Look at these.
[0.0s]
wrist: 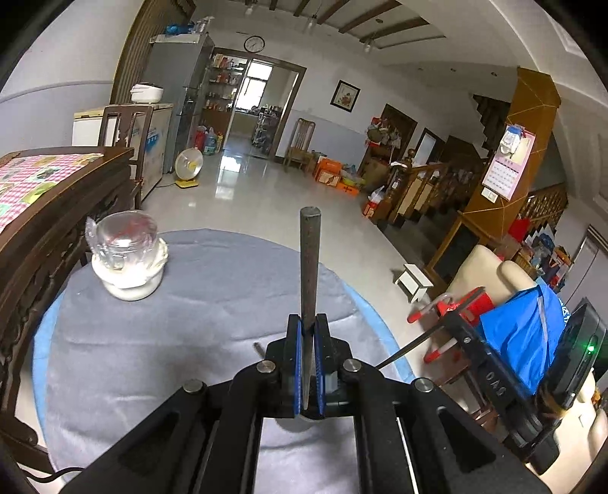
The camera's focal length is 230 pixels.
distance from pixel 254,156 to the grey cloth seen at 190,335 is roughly 4.29 meters
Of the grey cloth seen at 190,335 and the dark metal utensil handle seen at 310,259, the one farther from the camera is the grey cloth.
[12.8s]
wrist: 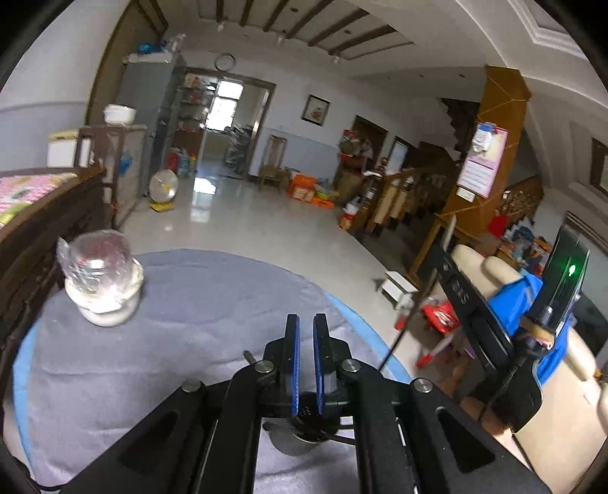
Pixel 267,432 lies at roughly 0.29 meters from the camera.
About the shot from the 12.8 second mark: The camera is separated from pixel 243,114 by 3.64 meters.
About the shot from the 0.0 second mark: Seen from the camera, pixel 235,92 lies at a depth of 3.20 meters.
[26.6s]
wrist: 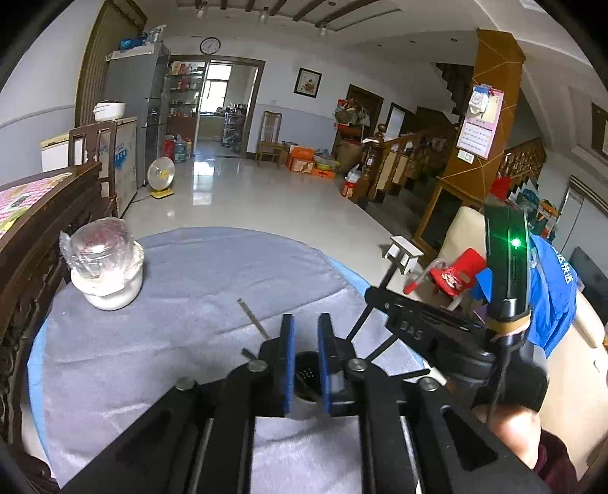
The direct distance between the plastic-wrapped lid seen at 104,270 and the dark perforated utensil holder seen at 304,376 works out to 0.37 meters.
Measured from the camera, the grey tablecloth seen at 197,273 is 0.52 meters away.
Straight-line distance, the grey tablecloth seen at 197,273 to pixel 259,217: 1.72 meters.
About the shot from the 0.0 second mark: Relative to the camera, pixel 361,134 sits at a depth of 4.07 meters.
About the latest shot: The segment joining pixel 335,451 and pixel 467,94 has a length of 4.96 meters.
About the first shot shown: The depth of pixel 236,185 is 2.68 meters.
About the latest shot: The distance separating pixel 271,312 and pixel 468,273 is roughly 1.54 meters.
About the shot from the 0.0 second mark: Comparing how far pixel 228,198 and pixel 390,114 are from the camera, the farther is pixel 390,114.
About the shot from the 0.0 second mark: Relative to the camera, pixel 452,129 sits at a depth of 3.98 meters.
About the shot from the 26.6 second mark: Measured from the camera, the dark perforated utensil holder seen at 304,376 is 0.28 meters away.
